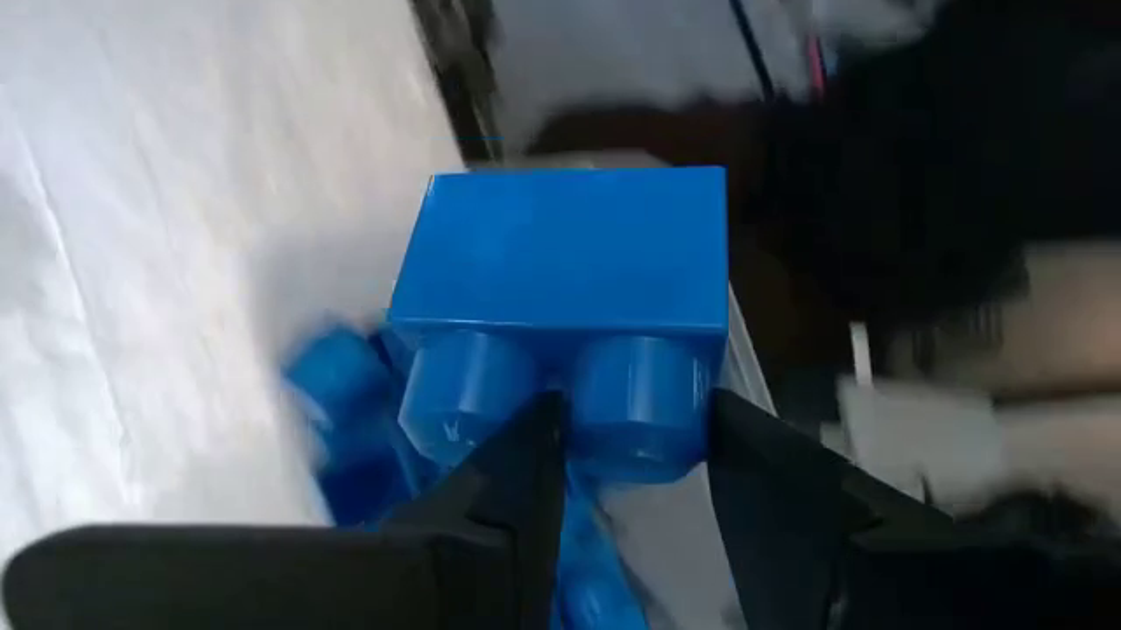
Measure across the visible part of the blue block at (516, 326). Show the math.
True size: about 6.1 cm
Endpoints: (395, 328), (726, 323)
Size in pixels = sqrt((726 - 395)^2 + (328 - 323)^2) = 331 px
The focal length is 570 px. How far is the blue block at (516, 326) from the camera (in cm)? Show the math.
Distance from the camera = focal length * true size / size in pixels = 570 * 6.1 / 331 = 10.5 cm
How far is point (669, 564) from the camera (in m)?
0.298
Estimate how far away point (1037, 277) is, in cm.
88.4
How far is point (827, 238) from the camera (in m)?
0.784
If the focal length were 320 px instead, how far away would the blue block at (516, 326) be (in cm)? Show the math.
Distance from the camera = focal length * true size / size in pixels = 320 * 6.1 / 331 = 5.9 cm
